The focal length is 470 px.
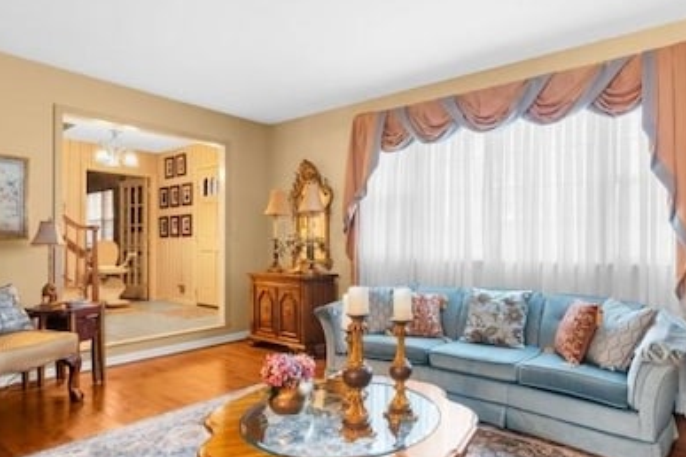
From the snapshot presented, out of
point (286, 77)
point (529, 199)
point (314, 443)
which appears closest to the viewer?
point (314, 443)

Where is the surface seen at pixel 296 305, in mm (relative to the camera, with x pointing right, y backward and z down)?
(-430, -4819, 789)

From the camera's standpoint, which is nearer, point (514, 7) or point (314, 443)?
point (314, 443)

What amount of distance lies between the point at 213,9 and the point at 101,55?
142cm

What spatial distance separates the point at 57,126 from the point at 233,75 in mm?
1554

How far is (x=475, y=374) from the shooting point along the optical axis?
2.88m

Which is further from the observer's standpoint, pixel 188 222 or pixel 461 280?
pixel 188 222

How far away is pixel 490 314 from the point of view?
321 cm

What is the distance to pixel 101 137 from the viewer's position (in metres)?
7.32

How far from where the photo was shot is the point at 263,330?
5.18 m

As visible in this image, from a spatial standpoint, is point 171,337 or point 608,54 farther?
point 171,337

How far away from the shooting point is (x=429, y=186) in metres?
4.29

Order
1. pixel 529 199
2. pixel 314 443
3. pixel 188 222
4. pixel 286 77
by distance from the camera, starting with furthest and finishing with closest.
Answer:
pixel 188 222 > pixel 286 77 > pixel 529 199 > pixel 314 443

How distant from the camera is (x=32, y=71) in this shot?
171 inches

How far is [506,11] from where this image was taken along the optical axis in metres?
2.94

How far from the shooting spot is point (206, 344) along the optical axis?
5424 millimetres

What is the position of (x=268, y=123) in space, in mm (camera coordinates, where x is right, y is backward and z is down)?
(-869, -5994, -1298)

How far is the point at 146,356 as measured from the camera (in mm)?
4946

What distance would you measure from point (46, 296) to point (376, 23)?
343cm

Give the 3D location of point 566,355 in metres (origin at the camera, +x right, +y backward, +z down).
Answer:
(1.36, -2.63, 0.77)

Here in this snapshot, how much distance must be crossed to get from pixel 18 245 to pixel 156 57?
1.95 m

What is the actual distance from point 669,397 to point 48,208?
487 cm

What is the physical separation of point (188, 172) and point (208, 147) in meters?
0.71
